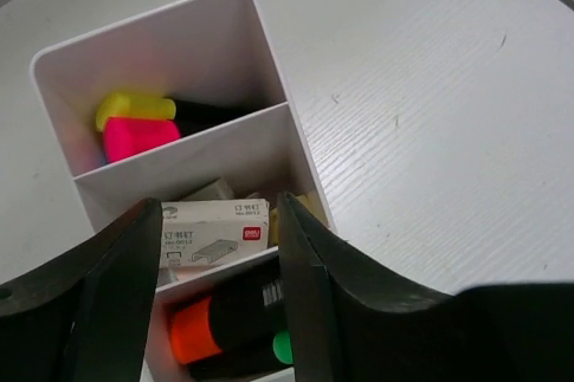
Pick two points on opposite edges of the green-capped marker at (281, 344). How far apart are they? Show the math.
Physical size ≈ 1.4 cm
Edges: (279, 331), (284, 364)
Size in the image = √((284 - 279)² + (364 - 331)²) = 33 px
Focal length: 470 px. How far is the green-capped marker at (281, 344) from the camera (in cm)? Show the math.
Depth = focal length · physical size / size in the image = 470 · 1.4 / 33 = 19.9 cm
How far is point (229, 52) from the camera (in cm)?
22.2
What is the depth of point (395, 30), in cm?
32.1
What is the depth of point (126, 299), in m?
0.095
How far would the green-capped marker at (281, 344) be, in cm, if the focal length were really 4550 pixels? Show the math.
Depth = focal length · physical size / size in the image = 4550 · 1.4 / 33 = 193.0 cm
